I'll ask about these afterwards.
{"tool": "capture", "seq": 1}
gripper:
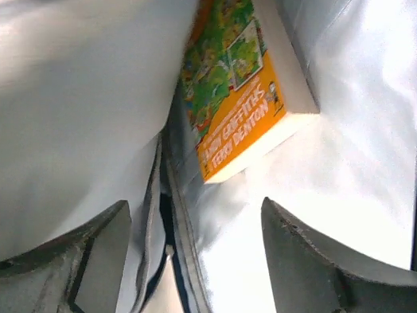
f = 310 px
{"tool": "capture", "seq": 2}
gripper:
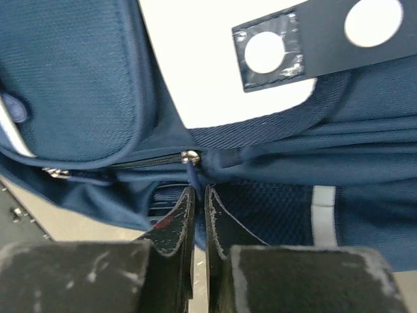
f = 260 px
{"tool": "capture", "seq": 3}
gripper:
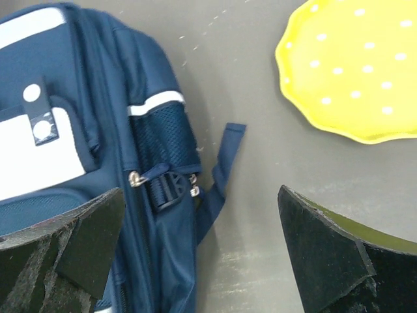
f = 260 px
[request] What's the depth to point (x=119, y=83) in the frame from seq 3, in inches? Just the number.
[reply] 9.7
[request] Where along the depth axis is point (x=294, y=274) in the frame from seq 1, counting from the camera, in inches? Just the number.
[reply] 3.9
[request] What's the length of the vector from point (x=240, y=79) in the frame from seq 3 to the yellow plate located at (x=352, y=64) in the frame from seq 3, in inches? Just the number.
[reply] 5.0
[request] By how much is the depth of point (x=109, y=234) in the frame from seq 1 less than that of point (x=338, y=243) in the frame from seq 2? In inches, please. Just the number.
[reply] 0.8
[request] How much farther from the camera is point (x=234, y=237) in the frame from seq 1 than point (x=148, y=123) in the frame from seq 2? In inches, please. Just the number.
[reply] 5.1
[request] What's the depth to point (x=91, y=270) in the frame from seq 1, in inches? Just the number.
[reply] 3.6
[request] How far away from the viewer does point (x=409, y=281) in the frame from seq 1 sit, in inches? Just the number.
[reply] 2.4
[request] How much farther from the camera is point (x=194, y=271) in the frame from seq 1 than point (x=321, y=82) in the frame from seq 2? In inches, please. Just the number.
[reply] 7.8
